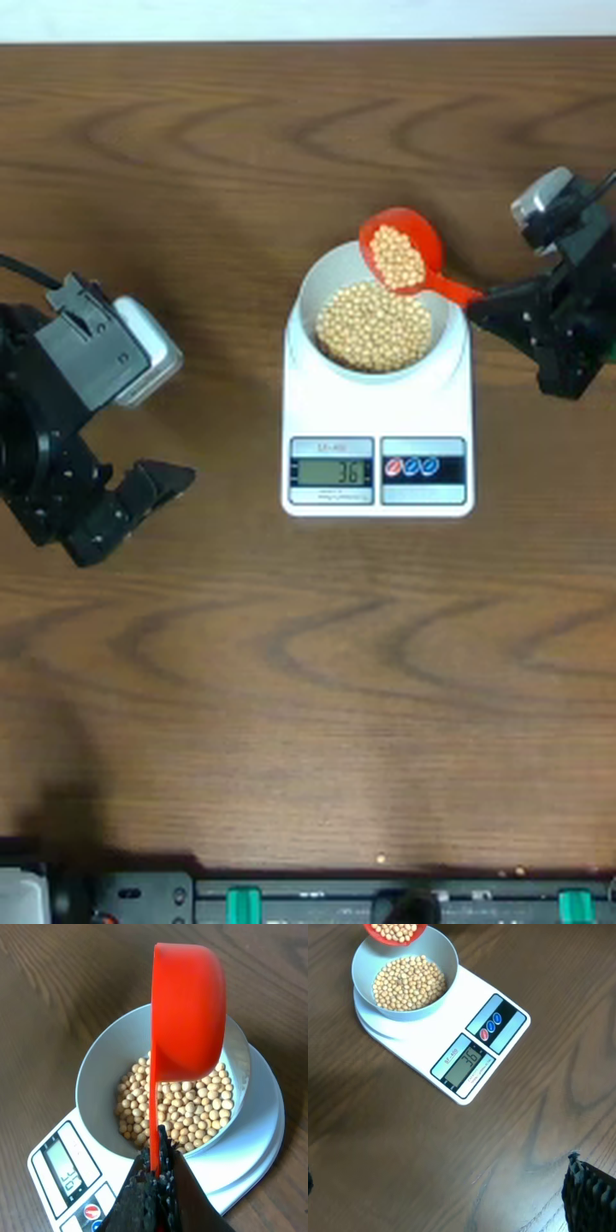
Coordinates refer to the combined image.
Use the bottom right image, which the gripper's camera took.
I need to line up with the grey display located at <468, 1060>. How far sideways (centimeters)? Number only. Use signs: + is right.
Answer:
4
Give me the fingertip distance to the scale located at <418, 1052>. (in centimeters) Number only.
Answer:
26
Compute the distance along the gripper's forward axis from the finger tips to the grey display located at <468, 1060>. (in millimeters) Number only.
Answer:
249
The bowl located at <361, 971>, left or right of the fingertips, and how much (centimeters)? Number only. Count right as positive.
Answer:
-9
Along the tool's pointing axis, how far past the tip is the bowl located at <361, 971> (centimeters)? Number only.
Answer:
27
